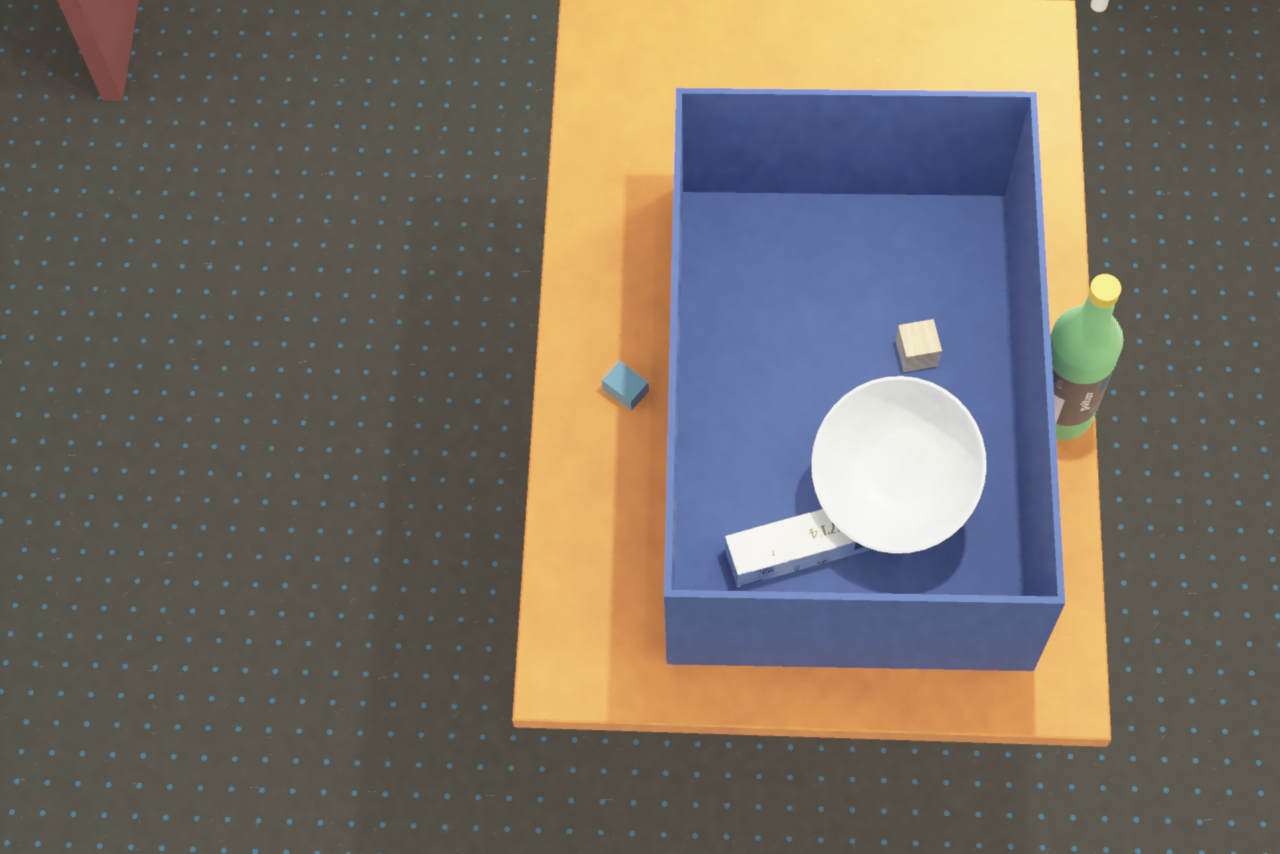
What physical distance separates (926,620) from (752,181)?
63.3cm

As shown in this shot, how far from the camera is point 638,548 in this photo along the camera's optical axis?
2449mm

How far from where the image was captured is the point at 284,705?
3.32 meters

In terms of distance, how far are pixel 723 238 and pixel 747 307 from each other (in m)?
0.10

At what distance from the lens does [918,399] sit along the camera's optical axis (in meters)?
2.39

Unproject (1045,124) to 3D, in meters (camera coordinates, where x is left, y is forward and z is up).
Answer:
(-0.493, 2.663, 0.368)

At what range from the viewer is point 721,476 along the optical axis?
248.0 cm

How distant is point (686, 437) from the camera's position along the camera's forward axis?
2.50m

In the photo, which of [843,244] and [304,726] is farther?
[304,726]

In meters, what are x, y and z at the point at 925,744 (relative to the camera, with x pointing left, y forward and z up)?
(-0.427, 3.273, -0.475)

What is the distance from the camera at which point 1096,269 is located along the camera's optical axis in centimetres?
359.3

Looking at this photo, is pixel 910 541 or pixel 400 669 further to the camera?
pixel 400 669

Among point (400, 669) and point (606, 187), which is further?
point (400, 669)

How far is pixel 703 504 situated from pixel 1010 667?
38.4 cm

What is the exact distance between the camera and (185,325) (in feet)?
11.77

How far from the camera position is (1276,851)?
319.6 cm

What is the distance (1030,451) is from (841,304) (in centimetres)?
31.3
